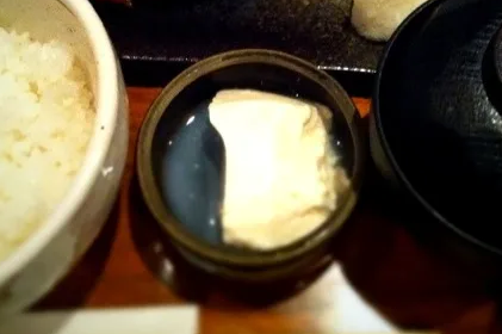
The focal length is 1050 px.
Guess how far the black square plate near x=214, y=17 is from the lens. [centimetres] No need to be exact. 44 cm, roughly.
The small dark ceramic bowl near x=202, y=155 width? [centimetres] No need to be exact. Close to 8 cm.
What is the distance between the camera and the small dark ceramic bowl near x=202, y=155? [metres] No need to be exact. The small dark ceramic bowl near x=202, y=155 sits about 0.39 m away.
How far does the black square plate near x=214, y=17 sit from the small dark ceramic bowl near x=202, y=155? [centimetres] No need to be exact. Roughly 7 cm in a straight line.
